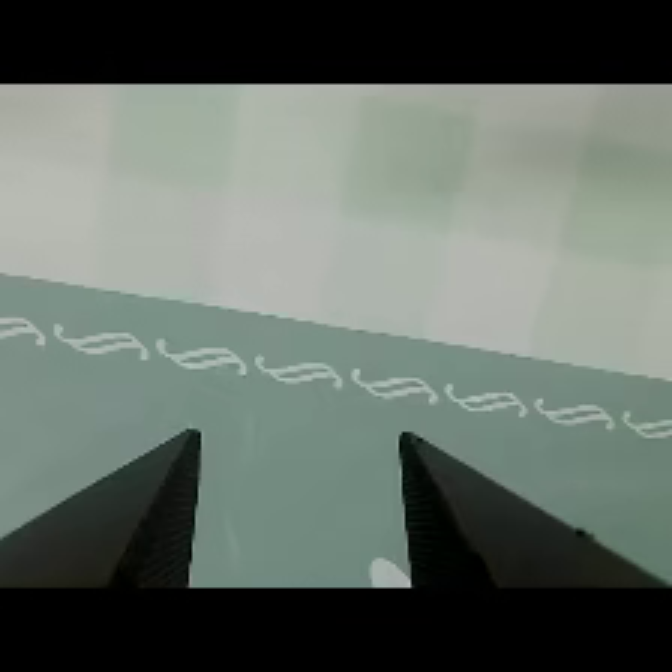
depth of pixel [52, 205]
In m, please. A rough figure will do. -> 0.24 m
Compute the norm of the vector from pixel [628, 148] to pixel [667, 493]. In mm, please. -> 131 mm
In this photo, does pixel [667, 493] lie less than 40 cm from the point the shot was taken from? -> Yes
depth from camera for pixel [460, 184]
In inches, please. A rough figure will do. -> 10 in
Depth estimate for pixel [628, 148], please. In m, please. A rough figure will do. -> 0.24 m
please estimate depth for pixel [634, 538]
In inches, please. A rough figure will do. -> 11 in
